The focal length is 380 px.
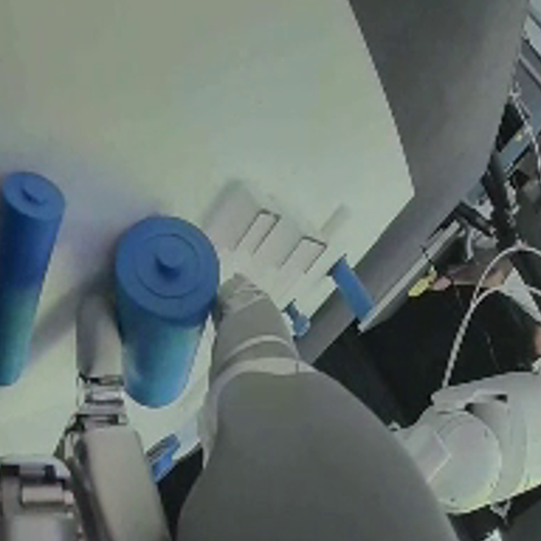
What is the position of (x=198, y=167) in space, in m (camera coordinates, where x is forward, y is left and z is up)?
(0.123, 0.022, 0.027)

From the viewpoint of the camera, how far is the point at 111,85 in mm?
81

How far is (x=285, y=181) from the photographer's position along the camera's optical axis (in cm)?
17.3

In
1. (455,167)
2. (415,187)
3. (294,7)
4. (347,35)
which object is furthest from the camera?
(455,167)

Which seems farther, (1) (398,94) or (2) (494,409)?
(2) (494,409)

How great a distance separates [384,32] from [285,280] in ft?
0.35

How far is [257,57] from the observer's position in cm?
11.2

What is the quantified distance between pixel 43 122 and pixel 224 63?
5.0 cm

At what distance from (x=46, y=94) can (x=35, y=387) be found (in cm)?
9.8

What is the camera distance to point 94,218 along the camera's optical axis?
3.98 inches

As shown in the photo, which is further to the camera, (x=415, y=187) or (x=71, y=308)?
(x=415, y=187)

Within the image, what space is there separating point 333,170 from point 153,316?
0.413 ft

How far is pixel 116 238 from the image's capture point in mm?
113

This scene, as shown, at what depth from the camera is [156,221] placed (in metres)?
0.12

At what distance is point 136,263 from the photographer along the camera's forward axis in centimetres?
11.1

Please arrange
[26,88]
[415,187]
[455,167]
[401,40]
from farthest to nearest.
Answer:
1. [455,167]
2. [415,187]
3. [401,40]
4. [26,88]

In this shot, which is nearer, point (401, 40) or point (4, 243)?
point (4, 243)

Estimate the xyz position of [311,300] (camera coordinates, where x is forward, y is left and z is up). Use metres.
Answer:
(0.342, -0.036, -0.020)

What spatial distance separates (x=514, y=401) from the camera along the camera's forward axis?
1.260 ft

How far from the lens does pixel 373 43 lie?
153 millimetres

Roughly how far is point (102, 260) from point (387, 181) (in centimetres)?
22.5

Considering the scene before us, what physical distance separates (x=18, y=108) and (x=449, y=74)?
0.826 feet

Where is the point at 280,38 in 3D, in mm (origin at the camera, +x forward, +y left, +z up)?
(113, -5, 57)
